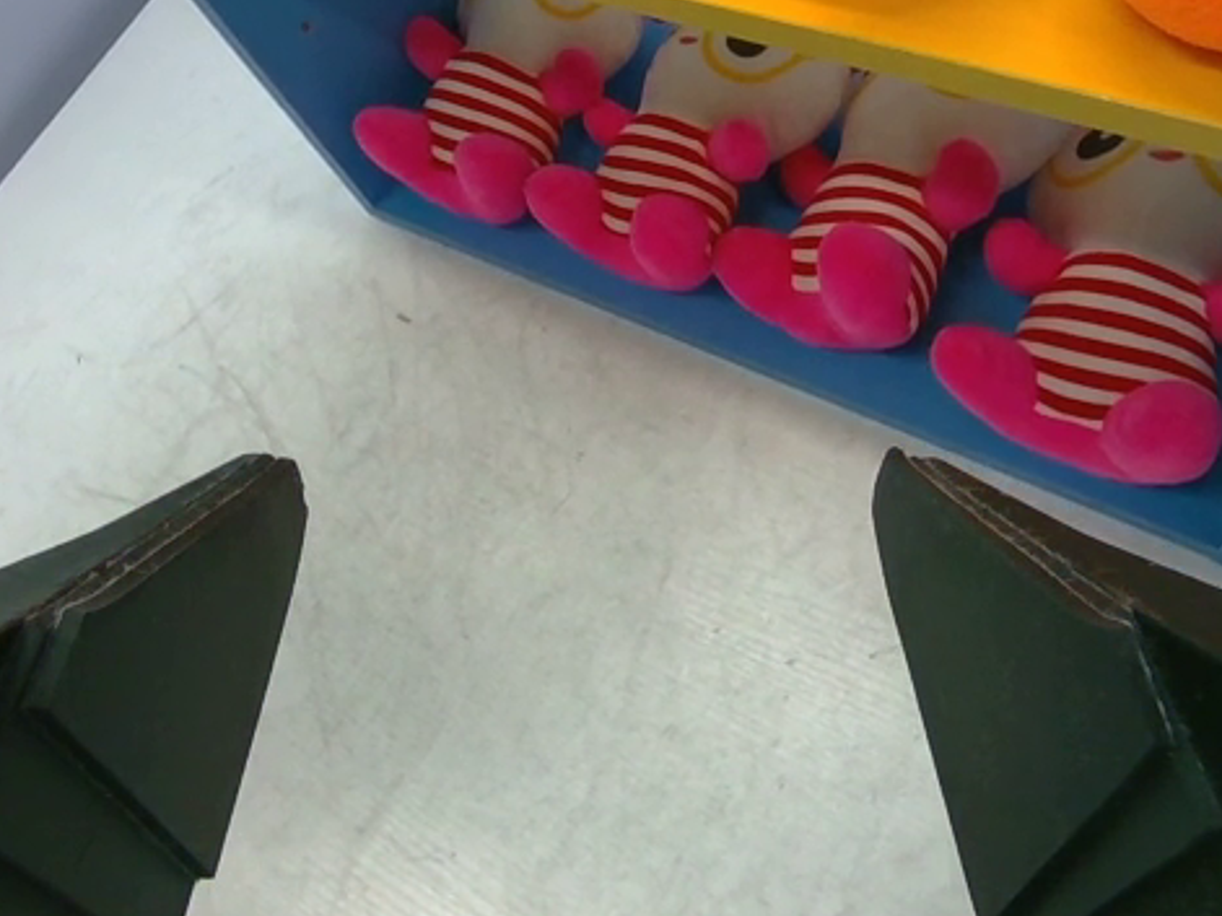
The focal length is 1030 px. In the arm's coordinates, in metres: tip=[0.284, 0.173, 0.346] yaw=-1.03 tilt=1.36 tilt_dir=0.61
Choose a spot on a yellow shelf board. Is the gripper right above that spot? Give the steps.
Yellow shelf board: pixel (989, 1)
Spot straight below the gripper: (813, 733)
Gap right in the picture ≈ 0.086 m
Gap up in the picture ≈ 0.144 m
Picture right, in the arm's axes = (cos(yaw), sin(yaw)) = (cos(-1.03), sin(-1.03)) = (0.515, -0.857)
Picture up, in the arm's axes = (-sin(yaw), cos(yaw)) = (0.857, 0.515)
Move = gap right × picture right + gap up × picture up = 0.086 × (0.515, -0.857) + 0.144 × (0.857, 0.515) = (0.168, 0.000) m
Target = tip + move = (0.284, 0.173) + (0.168, 0.000) = (0.452, 0.173) m
Distance to move = √(0.168² + 0.000²) = 0.168 m
Lined up (within 0.02 m)? 0.168 ≥ 0.02, so no
